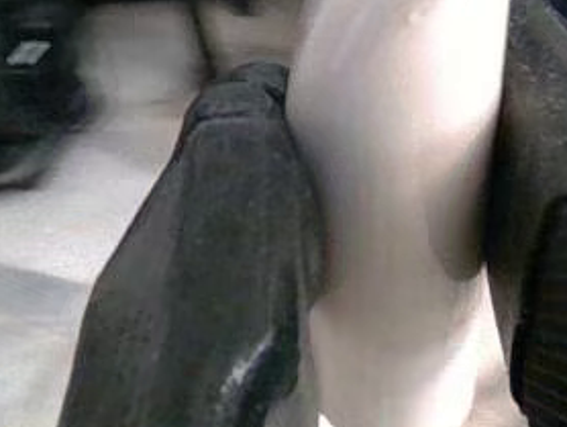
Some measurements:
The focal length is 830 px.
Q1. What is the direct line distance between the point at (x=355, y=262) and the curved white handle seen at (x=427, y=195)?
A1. 12 millimeters

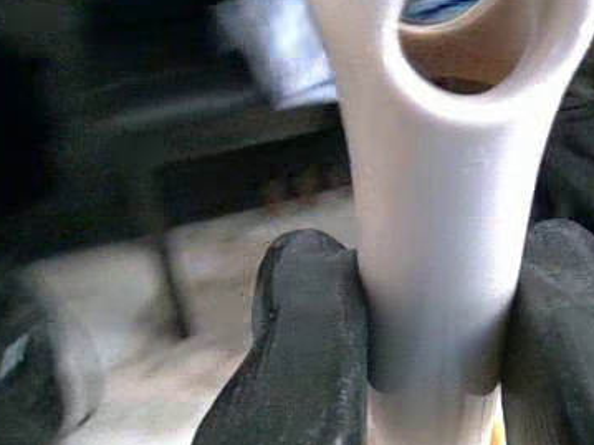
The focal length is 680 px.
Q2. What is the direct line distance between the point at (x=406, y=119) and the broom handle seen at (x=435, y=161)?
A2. 5 millimeters

